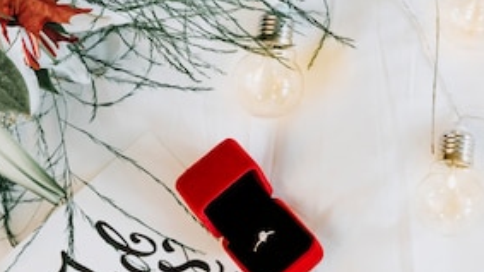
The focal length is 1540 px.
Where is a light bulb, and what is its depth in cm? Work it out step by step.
Position in the image: (269, 72)
Opposite edges: (265, 118), (276, 16)
Size in the image = sqrt((276 - 265)**2 + (118 - 16)**2) = 103 px
Real size ~ 6.9 cm
Depth = focal length * real size / size in the image = 1540 * 6.9 / 103 = 103.2 cm
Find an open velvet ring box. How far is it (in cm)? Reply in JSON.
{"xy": [248, 218], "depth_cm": 101.9}
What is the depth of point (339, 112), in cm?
103.8
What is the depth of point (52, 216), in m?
1.051
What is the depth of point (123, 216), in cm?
104.9
